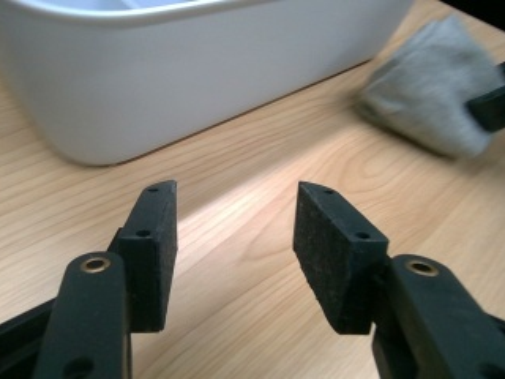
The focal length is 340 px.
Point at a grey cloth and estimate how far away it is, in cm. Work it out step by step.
Position in the image: (439, 71)
Endpoints: (396, 53), (486, 146)
Span in pixels = sqrt((486 - 396)^2 + (146 - 53)^2) = 129 px
Real span ≈ 7.8 cm
Depth = focal length * real span / span in pixels = 340 * 7.8 / 129 = 20.6 cm
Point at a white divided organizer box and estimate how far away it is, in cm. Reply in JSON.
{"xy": [128, 71], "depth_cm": 12.8}
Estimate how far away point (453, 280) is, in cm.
6.1
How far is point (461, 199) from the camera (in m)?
0.202
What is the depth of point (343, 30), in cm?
21.8
